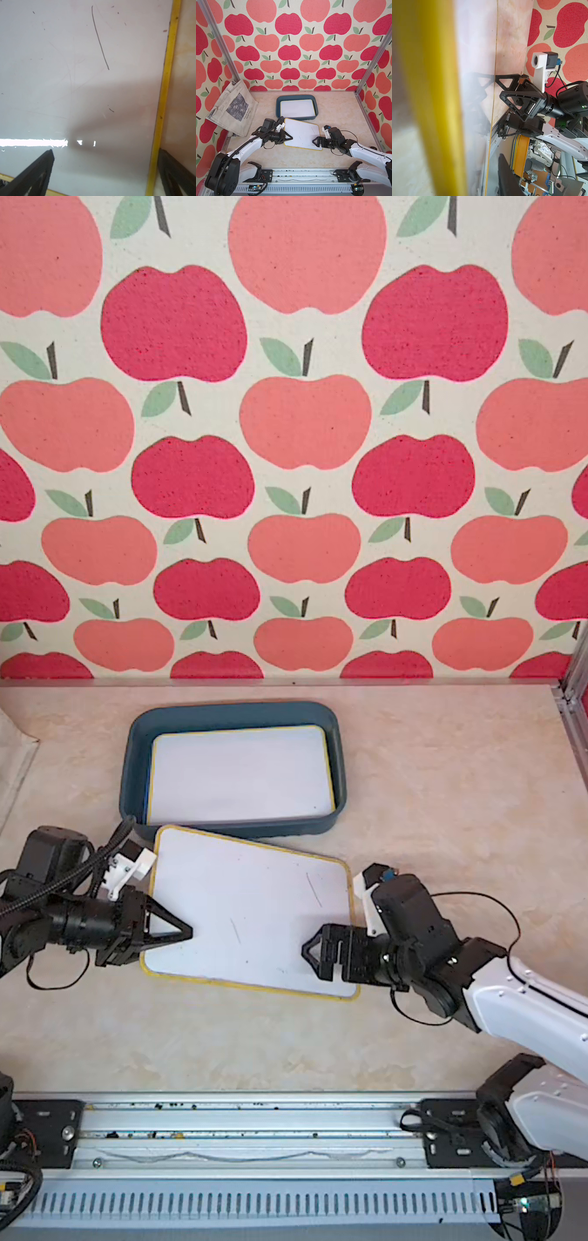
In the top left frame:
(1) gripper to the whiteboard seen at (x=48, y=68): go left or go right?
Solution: left
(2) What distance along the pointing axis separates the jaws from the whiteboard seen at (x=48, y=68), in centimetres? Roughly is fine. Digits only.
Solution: 5
